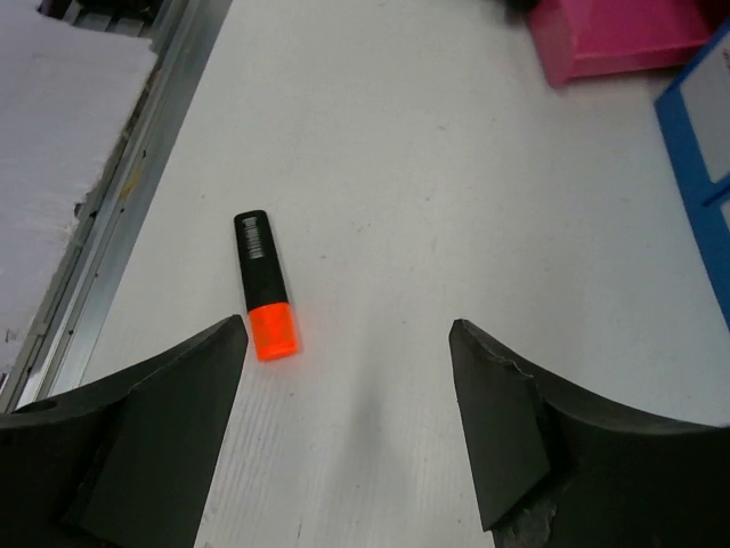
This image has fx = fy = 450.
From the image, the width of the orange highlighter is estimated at 1.0 inches.
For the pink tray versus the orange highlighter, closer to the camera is the orange highlighter.
